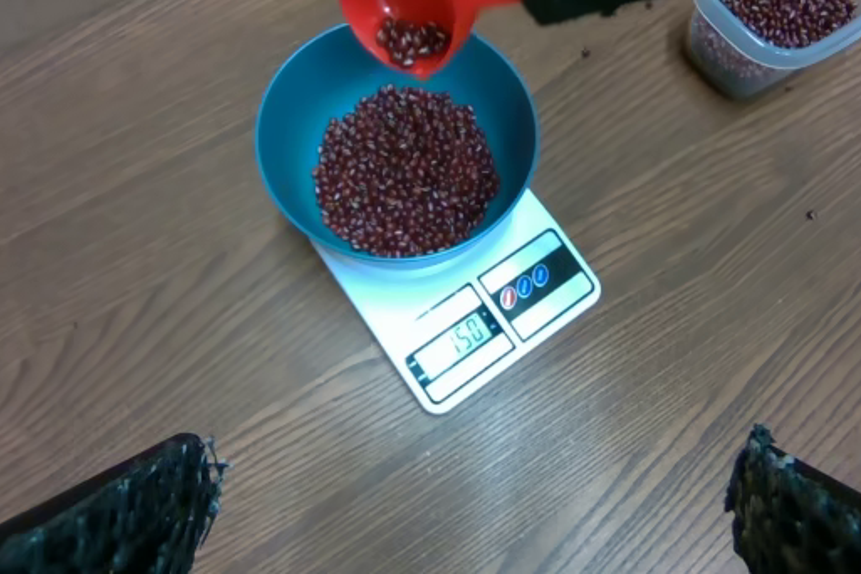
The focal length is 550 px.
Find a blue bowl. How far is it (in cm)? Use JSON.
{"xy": [284, 155], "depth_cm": 34.2}
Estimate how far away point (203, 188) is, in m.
0.414
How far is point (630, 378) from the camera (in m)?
0.389
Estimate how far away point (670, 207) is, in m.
0.433
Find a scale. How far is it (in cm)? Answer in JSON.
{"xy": [380, 313], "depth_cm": 37.1}
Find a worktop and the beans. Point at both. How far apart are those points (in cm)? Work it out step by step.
Worktop: pixel (108, 306), depth ≈ 38.1 cm
Beans: pixel (405, 170), depth ≈ 36.7 cm
Offset in the image plane ≈ 23.1 cm
Depth offset = 38.1 - 36.7 = 1.4 cm
Straight-line distance = sqrt(offset in the image plane^2 + depth offset^2) = sqrt(23.1^2 + 1.4^2) = 23.1 cm
